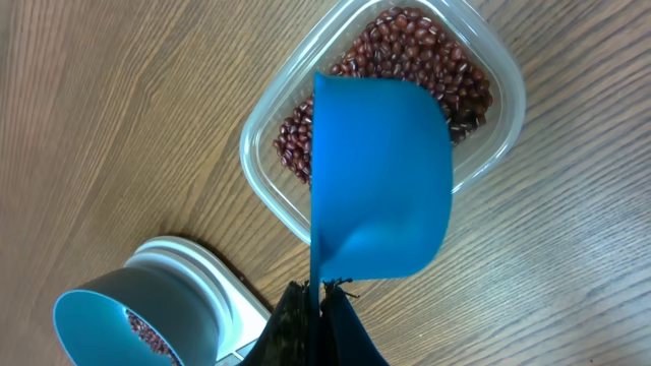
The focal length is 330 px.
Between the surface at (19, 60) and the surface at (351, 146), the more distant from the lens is the surface at (19, 60).
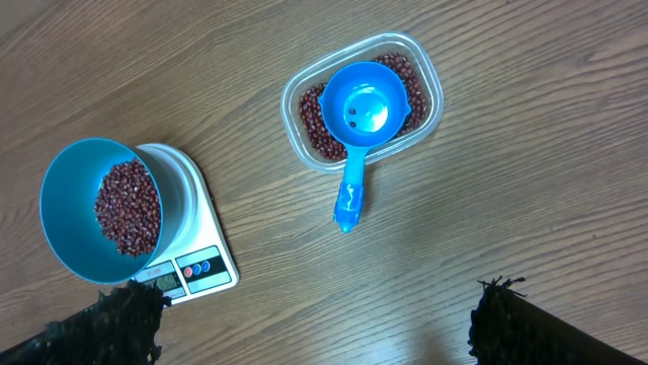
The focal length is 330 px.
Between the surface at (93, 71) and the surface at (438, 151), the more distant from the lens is the surface at (93, 71).
